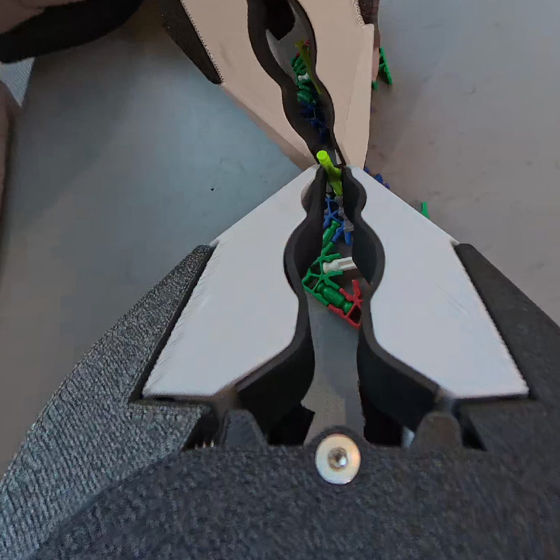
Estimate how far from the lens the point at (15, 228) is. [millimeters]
290 mm

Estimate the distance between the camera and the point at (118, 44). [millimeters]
291 mm

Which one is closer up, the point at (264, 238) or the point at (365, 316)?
the point at (365, 316)

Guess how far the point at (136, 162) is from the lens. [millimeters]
251 mm

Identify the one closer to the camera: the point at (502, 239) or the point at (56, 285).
the point at (502, 239)

